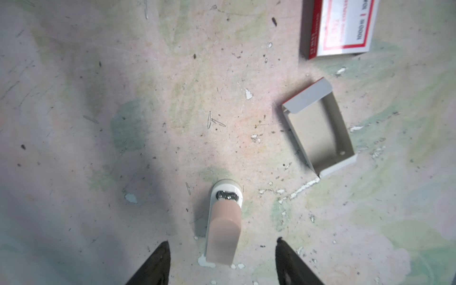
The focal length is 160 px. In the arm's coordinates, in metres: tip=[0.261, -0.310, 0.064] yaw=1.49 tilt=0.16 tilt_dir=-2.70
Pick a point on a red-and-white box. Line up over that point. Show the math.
Red-and-white box: at (342, 19)
Where the gripper would land: (222, 227)
Gap right in the image ≈ 0.067 m
Gap up in the image ≈ 0.118 m
Image right, in the arm's axes = (cos(yaw), sin(yaw)) = (cos(1.49), sin(1.49)) = (0.081, 0.997)
Image up, in the arm's axes = (-sin(yaw), cos(yaw)) = (-0.997, 0.081)
Move = gap right × image right + gap up × image up = 0.067 × (0.081, 0.997) + 0.118 × (-0.997, 0.081) = (-0.112, 0.076) m
Target = tip + move = (0.261, -0.310) + (-0.112, 0.076) = (0.149, -0.234) m
Length of the move = √((-0.112)² + 0.076²) = 0.135 m
Lined up before the move (within 0.02 m)? 0.135 ≥ 0.02, so no
